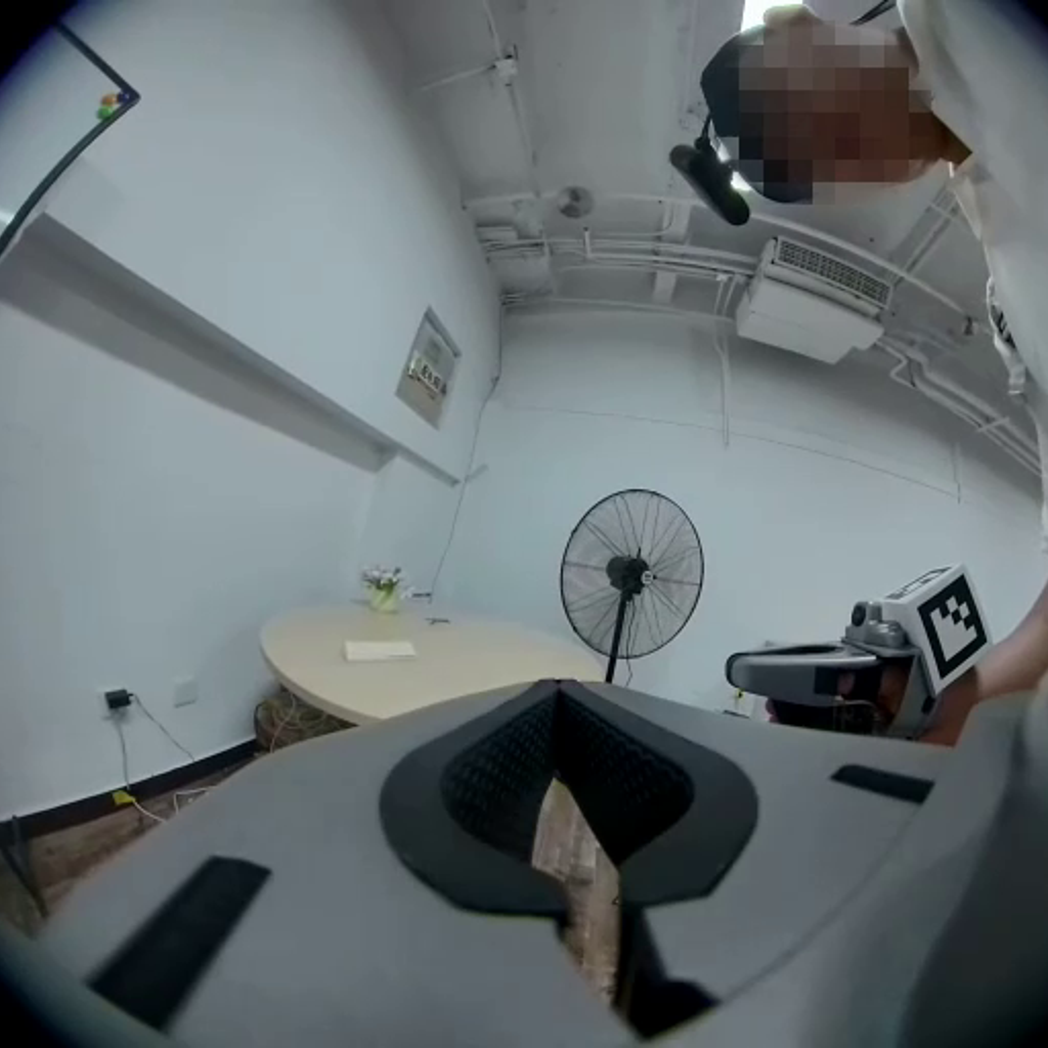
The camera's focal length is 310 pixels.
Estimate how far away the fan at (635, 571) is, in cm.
143.4
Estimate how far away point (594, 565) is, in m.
1.462
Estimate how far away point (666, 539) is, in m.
1.372
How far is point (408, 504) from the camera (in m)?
1.649
